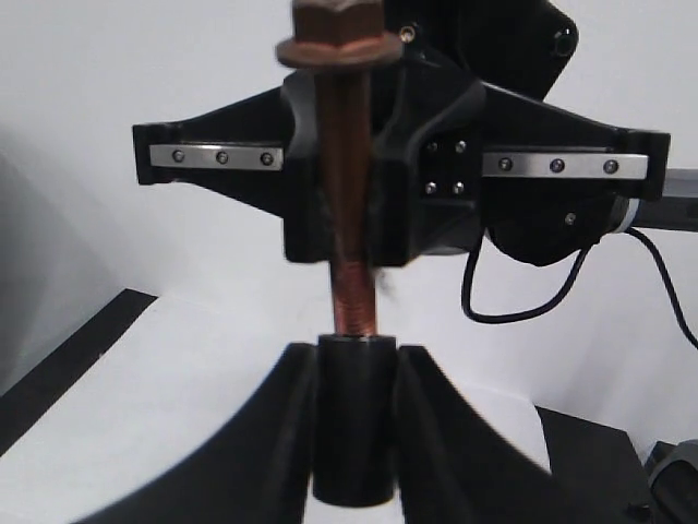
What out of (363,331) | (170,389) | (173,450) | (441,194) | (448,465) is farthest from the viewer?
(170,389)

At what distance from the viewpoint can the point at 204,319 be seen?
0.768 m

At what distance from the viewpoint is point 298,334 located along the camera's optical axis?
791mm

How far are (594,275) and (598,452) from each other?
9.66 inches

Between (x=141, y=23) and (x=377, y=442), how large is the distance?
0.650m

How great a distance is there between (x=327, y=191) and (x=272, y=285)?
68.1cm

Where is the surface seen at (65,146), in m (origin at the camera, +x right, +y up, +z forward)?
(-0.373, 0.121, 0.715)

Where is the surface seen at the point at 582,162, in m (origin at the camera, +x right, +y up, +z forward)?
(0.066, 0.022, 0.153)

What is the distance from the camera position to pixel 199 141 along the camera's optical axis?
17.1 cm

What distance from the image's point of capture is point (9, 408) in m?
0.558

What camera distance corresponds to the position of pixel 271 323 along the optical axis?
791 mm

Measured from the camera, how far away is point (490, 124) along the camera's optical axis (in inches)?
6.08

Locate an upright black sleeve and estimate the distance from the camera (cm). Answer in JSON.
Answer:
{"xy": [353, 425], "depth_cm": 10.3}

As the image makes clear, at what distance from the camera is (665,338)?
70.4cm

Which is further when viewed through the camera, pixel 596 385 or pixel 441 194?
pixel 596 385

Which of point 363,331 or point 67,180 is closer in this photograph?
point 363,331

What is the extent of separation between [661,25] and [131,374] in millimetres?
691

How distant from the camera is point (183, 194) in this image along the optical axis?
719mm

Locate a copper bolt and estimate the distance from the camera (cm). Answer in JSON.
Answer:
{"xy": [346, 207], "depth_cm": 9.4}
